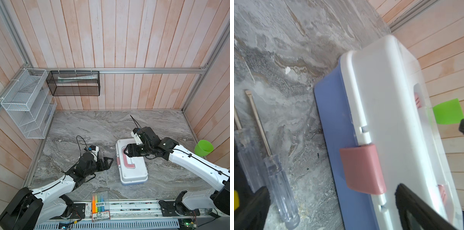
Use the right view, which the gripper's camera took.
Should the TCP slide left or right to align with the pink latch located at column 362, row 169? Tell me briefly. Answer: I'd say right.
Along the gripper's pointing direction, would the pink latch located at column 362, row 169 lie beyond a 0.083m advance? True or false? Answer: False.
